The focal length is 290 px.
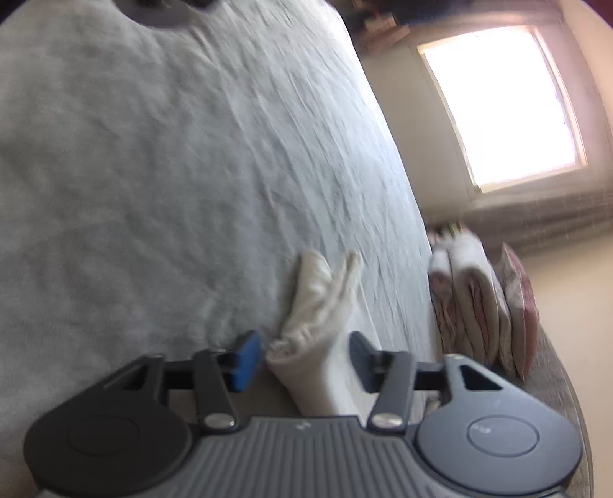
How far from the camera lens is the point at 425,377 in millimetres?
88

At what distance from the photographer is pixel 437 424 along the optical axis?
0.182 ft

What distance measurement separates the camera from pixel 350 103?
0.626 m

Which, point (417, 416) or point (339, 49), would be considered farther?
point (339, 49)

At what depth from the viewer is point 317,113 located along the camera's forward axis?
1.200 feet

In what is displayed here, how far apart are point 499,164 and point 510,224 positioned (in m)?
0.572

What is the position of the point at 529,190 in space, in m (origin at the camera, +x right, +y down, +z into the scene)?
(1.973, -0.693, 1.843)

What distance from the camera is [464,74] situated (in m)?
1.791

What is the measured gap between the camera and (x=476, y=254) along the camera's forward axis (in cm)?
111.5

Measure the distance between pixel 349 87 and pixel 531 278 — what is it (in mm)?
2101

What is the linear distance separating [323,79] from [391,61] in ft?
7.102

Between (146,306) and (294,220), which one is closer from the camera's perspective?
(146,306)

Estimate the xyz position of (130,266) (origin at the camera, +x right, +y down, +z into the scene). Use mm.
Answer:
(-74, -1, 107)

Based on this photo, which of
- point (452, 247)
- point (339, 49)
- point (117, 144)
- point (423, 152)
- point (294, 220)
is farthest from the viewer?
point (423, 152)

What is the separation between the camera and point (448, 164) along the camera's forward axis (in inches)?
83.53

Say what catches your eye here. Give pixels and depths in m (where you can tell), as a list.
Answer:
- grey bedspread (134, 172): 0.114 m
- cream garment (317, 306): 0.188 m
- bright window (502, 103)

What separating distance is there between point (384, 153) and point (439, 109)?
1.734m

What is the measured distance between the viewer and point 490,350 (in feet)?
3.306
